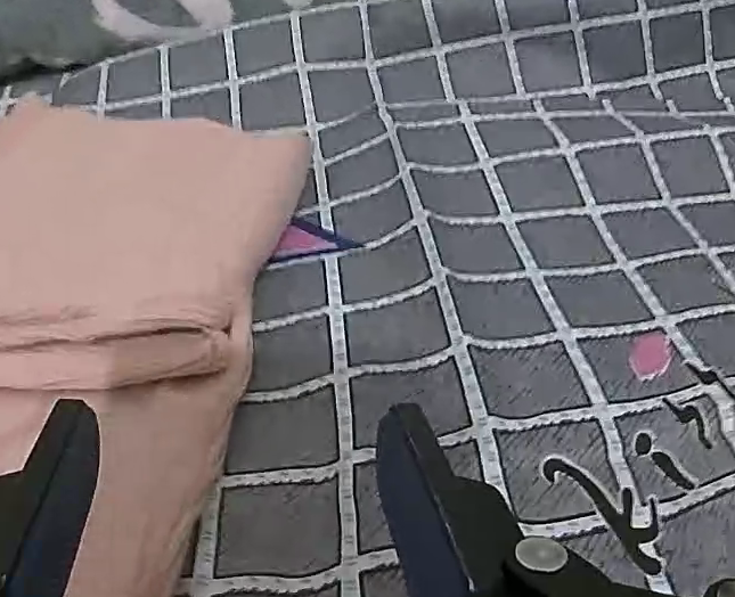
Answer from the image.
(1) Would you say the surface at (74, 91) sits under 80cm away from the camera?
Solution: Yes
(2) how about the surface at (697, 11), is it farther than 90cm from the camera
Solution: No
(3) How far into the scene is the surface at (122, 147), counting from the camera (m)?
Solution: Roughly 0.354m
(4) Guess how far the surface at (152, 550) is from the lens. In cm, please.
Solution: Roughly 18.0cm
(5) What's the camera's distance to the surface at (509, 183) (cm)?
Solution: Roughly 31.6cm
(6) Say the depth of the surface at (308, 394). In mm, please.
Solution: Roughly 235mm
